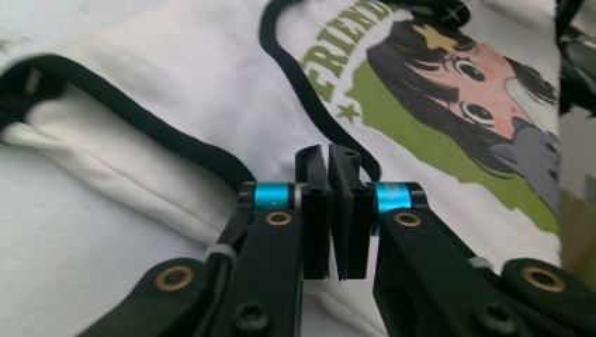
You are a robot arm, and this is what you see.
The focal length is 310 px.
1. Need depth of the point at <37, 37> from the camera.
13.9 centimetres
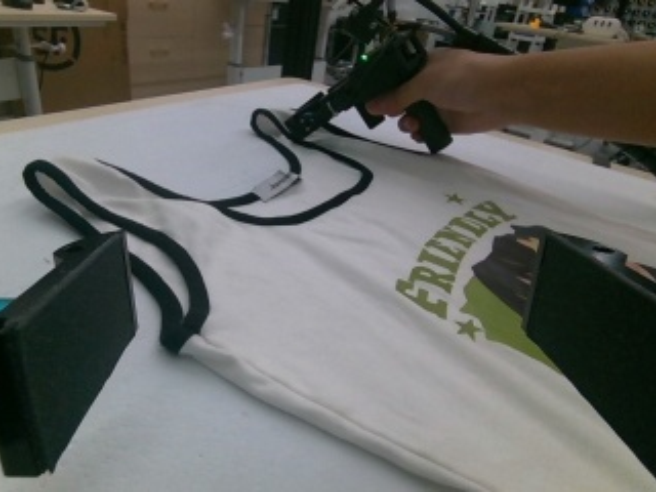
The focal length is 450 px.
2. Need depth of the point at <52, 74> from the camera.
188.9 centimetres
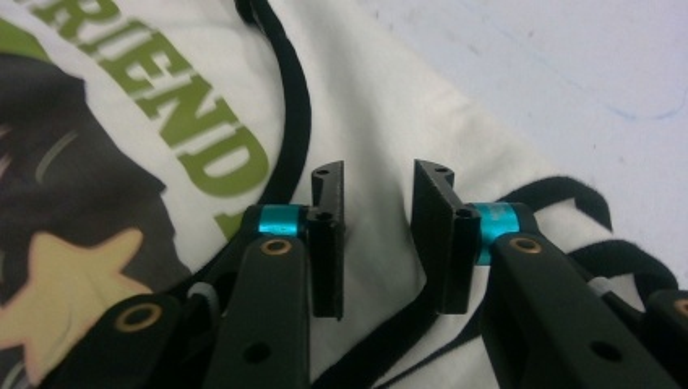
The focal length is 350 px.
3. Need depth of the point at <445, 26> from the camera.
16.6 centimetres
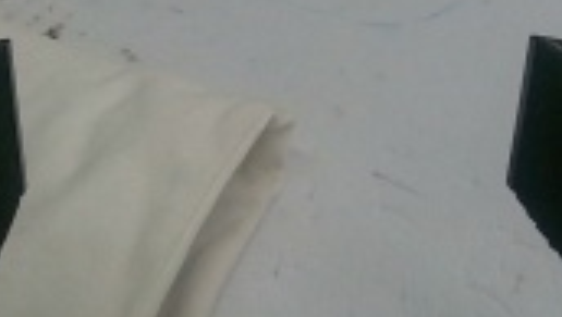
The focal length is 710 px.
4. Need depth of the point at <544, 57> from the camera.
9.8 centimetres
